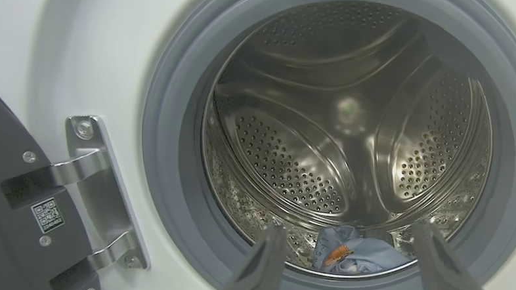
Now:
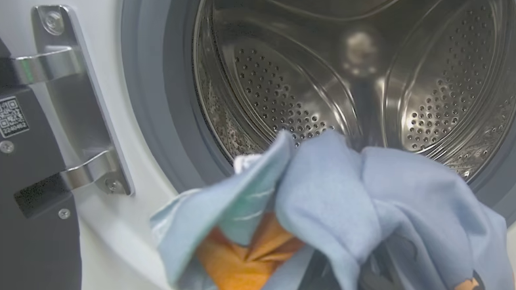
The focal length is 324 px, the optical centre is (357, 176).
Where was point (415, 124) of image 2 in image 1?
[405, 174]
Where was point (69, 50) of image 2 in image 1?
[97, 151]
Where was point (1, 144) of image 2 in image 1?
[41, 239]
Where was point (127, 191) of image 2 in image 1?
[144, 266]
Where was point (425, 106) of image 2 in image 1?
[413, 157]
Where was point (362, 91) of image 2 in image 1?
[353, 148]
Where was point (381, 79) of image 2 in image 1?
[370, 136]
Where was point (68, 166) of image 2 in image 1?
[94, 250]
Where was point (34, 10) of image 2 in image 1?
[68, 120]
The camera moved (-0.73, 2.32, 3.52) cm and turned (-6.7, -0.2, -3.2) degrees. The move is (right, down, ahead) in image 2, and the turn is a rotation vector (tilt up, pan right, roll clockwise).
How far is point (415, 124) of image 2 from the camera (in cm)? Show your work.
Match in image 1: (405, 174)
Lens distortion: small
Corrected for the turn = (405, 174) rotated by (6.7, 0.2, 3.2) degrees = (408, 139)
Shift in y = 139 - 124 = 15 px
Pixels from centre = 139 - 176 = -37 px
Depth = (focal length × move down - pixels from centre × move ahead) / shift = (324 × 2.32 - (-37) × 3.52) / 15 = (751.68 - (-130.24)) / 15 = 881.92 / 15 = 58.8 cm
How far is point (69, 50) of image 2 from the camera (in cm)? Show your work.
Match in image 1: (97, 151)
Lens distortion: too large to triangulate
Estimated depth ≈ 20.0 cm
